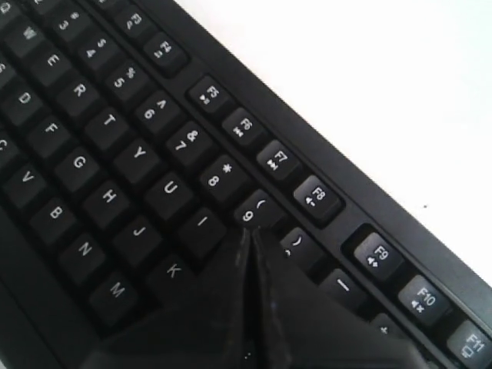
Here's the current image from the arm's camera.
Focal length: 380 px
**In tool terms, how much left/right and up/down until the tool tip points at the keyboard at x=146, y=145?
a: 40 mm left, 30 mm down b: 40 mm right, 30 mm down c: 40 mm right, 30 mm up d: 40 mm left, 30 mm up**
d

**Along the approach direction, how far must the gripper still advance to reach the keyboard?
a: 20 mm b: 41 mm c: 85 mm**
b

